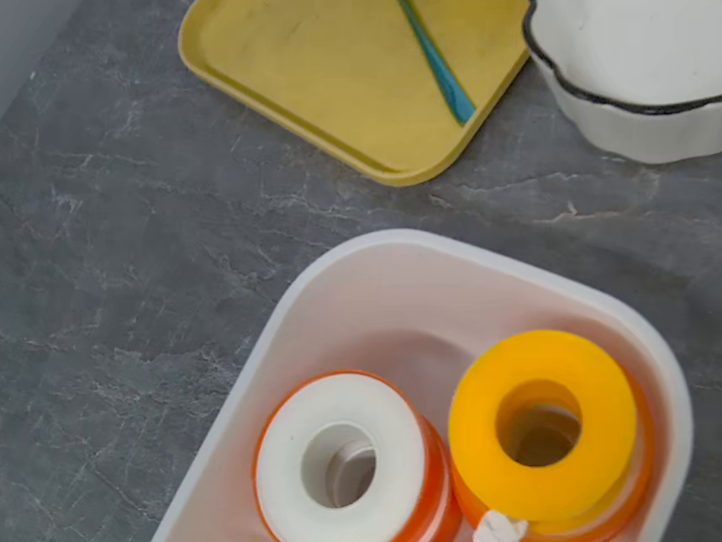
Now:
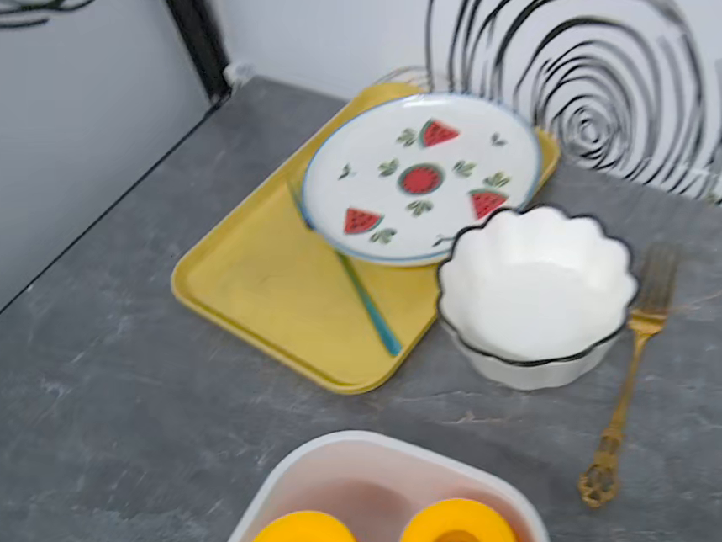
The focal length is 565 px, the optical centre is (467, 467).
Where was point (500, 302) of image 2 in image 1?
[625, 18]
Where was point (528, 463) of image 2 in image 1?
[657, 278]
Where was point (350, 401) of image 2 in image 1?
[406, 197]
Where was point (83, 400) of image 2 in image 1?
[96, 213]
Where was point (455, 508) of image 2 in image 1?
[542, 344]
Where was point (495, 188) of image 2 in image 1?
out of view
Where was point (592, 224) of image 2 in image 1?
out of view
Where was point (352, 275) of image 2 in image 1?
[406, 5]
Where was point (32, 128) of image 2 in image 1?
out of view
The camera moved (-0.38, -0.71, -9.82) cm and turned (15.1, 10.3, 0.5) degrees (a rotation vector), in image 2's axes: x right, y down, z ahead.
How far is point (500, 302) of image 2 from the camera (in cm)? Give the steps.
Same point in image 1: (625, 18)
Lens distortion: small, but non-square pixels can throw off triangulation
Depth: about 43.4 cm
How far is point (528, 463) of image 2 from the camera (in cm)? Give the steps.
Same point in image 1: (657, 278)
Lens distortion: small, but non-square pixels can throw off triangulation
Depth: about 37.9 cm
